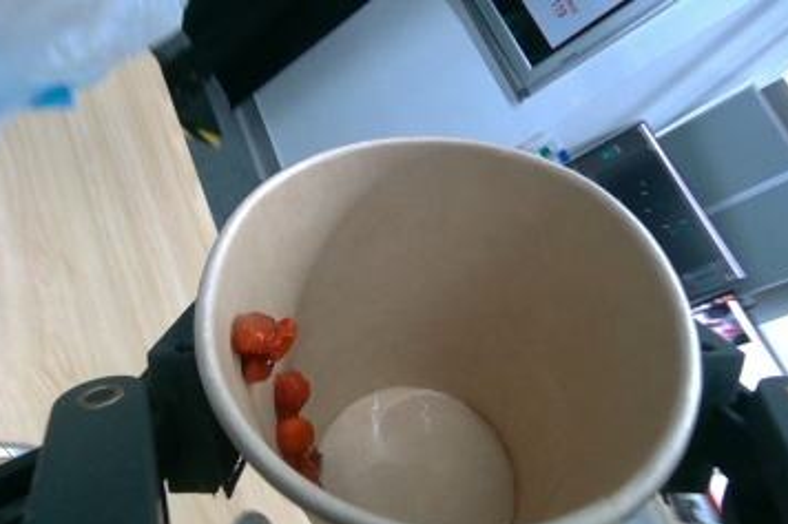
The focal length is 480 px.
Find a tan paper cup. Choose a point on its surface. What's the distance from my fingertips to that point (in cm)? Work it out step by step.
Where the fingertips would meet: pixel (417, 293), depth: about 11.2 cm
Tan paper cup: pixel (472, 281), depth: about 12.1 cm
Ahead = object depth - fingertip depth = 12.1 - 11.2 = 0.9 cm
Right of the fingertips: about 1.5 cm
Down from the fingertips: about -0.2 cm
Distance = sqrt(ahead^2 + right^2 + down^2) = sqrt(0.9^2 + 1.5^2 + (-0.2)^2) = 1.8 cm
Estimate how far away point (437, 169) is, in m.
0.100
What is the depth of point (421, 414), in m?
0.149
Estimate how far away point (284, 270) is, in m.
0.094
